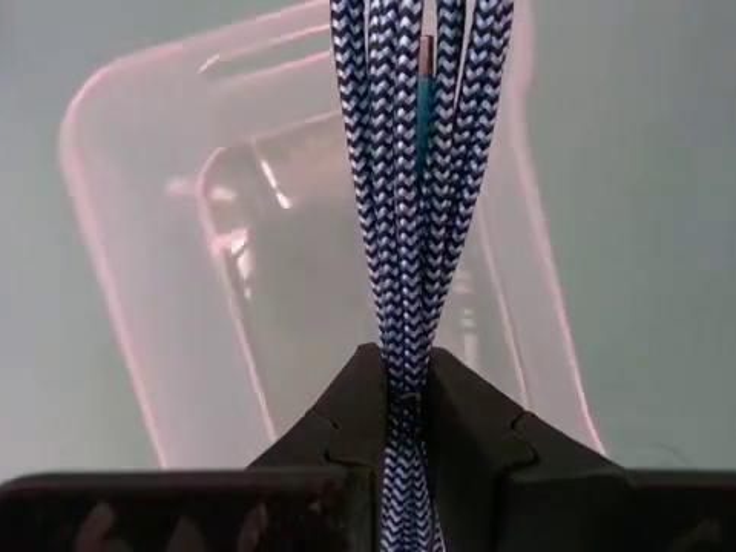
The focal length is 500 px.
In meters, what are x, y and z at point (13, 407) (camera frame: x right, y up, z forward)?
(-0.152, -0.056, 0.206)

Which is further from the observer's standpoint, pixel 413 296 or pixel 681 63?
pixel 681 63

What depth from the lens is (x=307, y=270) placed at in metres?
0.20

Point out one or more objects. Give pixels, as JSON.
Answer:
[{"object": "clear tray", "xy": [124, 230]}]

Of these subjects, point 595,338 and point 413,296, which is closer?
point 413,296

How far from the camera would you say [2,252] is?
199 millimetres

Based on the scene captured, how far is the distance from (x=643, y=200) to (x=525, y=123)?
0.05 meters

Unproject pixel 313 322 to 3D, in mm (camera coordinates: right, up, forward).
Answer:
(-23, -19, 204)

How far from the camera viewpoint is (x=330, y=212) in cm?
19.7

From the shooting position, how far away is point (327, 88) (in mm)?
191

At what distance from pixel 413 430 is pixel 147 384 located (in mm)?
154

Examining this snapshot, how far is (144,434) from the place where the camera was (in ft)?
0.68

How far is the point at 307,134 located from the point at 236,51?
0.04m

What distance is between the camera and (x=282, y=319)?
204mm

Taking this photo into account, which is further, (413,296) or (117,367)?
(117,367)

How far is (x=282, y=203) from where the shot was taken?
0.20m

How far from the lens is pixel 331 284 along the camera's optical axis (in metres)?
0.20

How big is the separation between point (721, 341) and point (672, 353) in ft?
0.07
